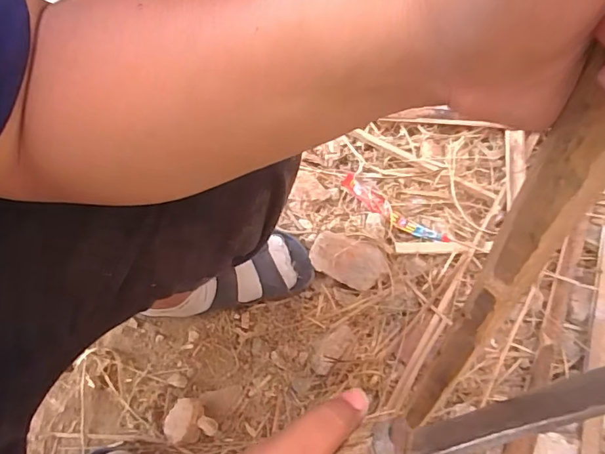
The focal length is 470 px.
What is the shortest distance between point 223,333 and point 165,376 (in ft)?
0.34

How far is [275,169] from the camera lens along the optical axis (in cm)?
32.6

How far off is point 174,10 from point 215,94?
1.73 inches

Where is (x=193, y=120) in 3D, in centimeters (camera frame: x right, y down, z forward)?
(-4.7, -4.6, 20.5)

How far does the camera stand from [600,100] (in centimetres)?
15.0

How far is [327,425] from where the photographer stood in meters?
0.25

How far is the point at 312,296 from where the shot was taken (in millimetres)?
702

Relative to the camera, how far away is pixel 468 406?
66.3 centimetres

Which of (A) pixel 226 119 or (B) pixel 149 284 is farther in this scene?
(B) pixel 149 284

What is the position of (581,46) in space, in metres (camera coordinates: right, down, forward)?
(0.079, -0.051, 0.134)

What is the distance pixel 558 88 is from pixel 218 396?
2.043ft

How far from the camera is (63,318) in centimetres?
34.7

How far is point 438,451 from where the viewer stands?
0.23m

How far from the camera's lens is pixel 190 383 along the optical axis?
678 mm

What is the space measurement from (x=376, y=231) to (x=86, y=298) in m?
0.45

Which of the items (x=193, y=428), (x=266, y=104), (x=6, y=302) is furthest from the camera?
(x=193, y=428)

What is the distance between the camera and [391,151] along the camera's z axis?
77.0 cm

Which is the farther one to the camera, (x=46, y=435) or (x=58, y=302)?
(x=46, y=435)

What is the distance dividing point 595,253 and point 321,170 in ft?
1.41

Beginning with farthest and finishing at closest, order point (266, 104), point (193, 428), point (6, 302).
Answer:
point (193, 428) → point (6, 302) → point (266, 104)

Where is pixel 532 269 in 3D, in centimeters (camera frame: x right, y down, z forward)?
(10.9, 2.0, 22.5)

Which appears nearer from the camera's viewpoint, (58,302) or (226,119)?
(226,119)

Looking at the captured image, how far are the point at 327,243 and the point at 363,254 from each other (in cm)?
5.3
